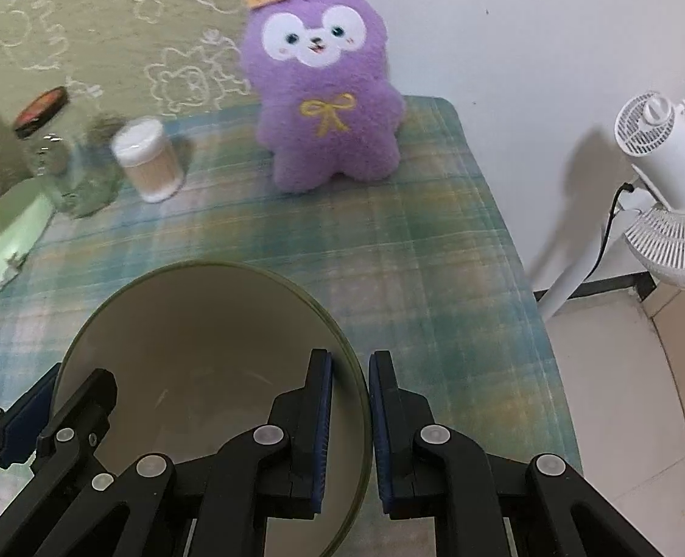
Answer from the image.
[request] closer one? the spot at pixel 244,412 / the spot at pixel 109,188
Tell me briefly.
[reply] The spot at pixel 244,412, I think.
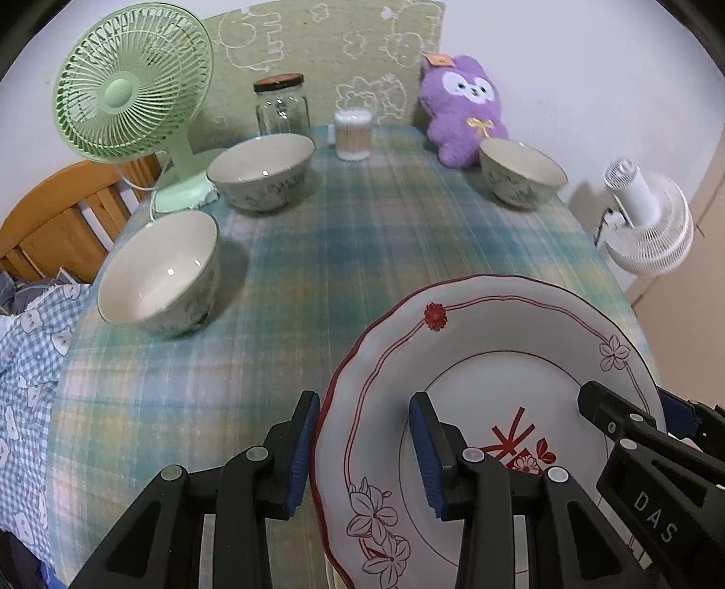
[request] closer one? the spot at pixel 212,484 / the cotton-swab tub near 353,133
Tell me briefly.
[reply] The spot at pixel 212,484, I think.
